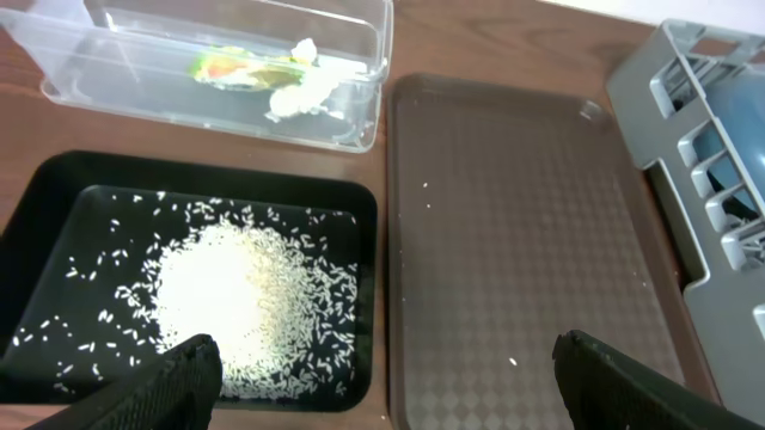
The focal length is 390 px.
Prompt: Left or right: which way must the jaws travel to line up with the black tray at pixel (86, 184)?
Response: Left, judging by the image.

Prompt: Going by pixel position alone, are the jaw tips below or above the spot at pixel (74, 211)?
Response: The jaw tips appear below the spot at pixel (74, 211) in the picture.

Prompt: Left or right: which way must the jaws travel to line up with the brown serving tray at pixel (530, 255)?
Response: Right, judging by the image.

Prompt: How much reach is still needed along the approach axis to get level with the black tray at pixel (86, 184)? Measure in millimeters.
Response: Roughly 241 mm.

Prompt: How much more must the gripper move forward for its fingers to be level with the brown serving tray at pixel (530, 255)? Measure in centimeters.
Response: Approx. 26.5 cm.

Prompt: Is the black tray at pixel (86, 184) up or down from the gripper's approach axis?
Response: Shift down.

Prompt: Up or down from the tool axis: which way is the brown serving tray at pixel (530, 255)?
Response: Move down.

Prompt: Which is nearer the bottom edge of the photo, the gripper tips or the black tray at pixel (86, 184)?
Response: The gripper tips are nearer the bottom of the photo than the black tray at pixel (86, 184).

